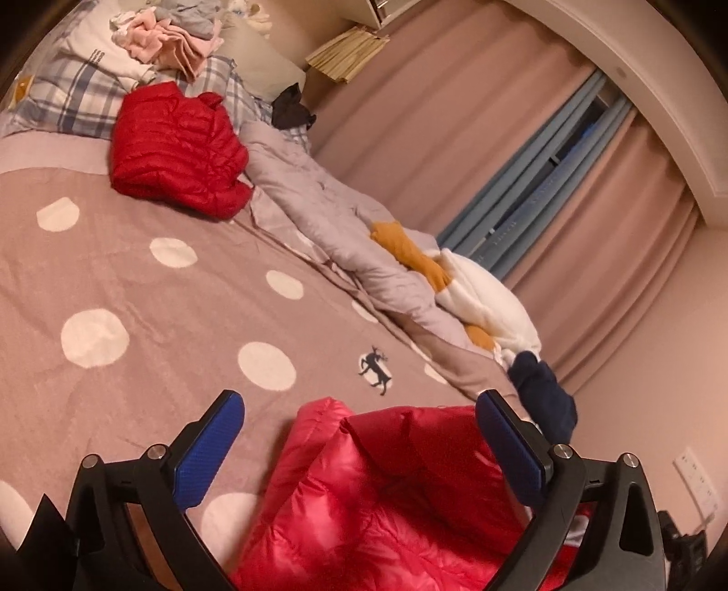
Prompt: Can you tell how far point column 557, row 431 is from the camera in cm?
Response: 55.8 cm

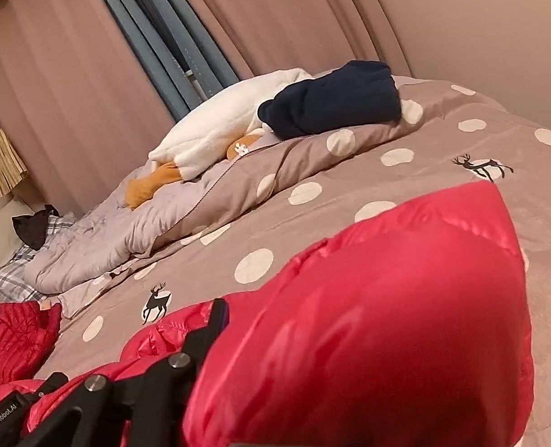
Prompt: Can you tell how far point column 455, row 68 is from the camera in cm?
Response: 83.4 cm

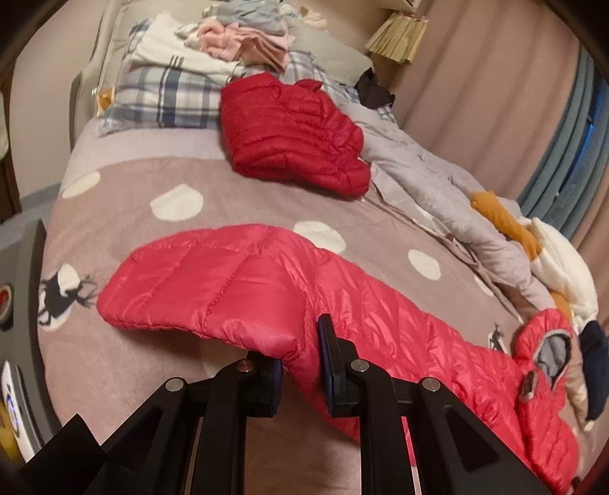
Prompt: Can you tell how far point column 222, row 365 is from the camera in cm?
Response: 14.0 cm

